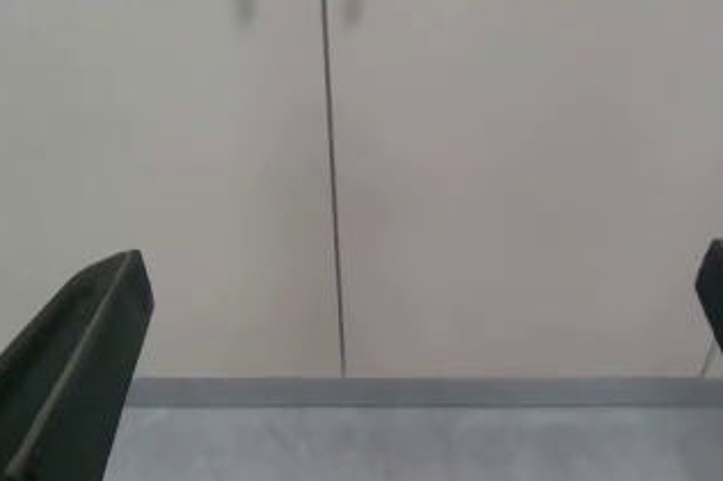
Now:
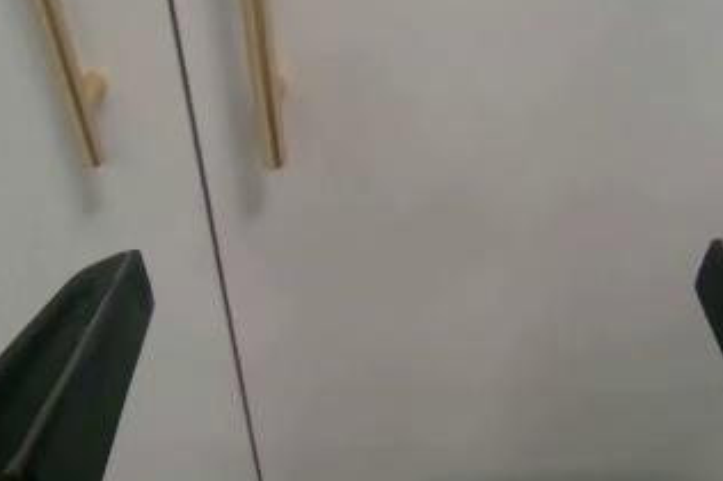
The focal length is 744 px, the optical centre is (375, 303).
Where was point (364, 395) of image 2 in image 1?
[418, 164]
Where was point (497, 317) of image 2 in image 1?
[508, 97]
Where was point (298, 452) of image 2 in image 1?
[370, 218]
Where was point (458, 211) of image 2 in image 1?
[483, 12]
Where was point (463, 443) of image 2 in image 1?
[485, 210]
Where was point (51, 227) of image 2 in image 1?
[230, 24]
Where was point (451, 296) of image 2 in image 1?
[478, 79]
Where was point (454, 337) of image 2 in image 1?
[479, 114]
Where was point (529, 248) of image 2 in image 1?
[528, 40]
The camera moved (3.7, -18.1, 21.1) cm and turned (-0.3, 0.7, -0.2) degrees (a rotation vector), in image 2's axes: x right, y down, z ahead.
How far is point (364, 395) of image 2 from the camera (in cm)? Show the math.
Same point in image 1: (418, 164)
Lens distortion: small
With the camera's turn undone = (418, 164) rotated by (0.3, -0.7, 0.2) degrees = (409, 160)
Shift in y = 160 - 395 = -235 px
Pixels from centre = 160 - 303 = -143 px
Depth = (focal length * move down - pixels from centre * move ahead) / shift = (744 * (-18.1) - (-143) * 21.1) / (-235) = (-13466.4 - (-3017.3)) / (-235) = -10449.1 / (-235) = 44.5 cm
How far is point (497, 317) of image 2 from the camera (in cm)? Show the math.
Same point in image 1: (508, 97)
Lens distortion: small
With the camera's turn undone = (508, 97) rotated by (0.3, -0.7, 0.2) degrees = (500, 94)
Shift in y = 94 - 317 = -223 px
Pixels from centre = 94 - 303 = -209 px
Depth = (focal length * move down - pixels from centre * move ahead) / shift = (744 * (-18.1) - (-209) * 21.1) / (-223) = (-13466.4 - (-4409.9)) / (-223) = -9056.5 / (-223) = 40.6 cm
